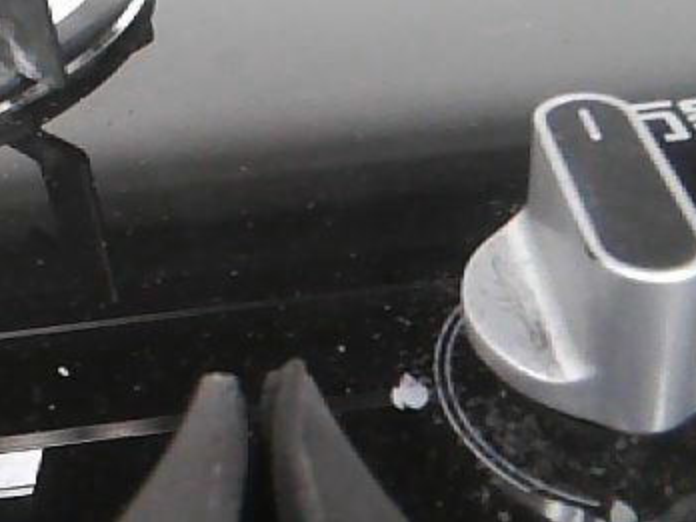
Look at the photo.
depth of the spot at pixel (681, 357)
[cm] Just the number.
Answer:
13.8
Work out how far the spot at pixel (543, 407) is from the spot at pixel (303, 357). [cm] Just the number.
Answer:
4.7
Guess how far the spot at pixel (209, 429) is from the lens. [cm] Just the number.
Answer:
9.7
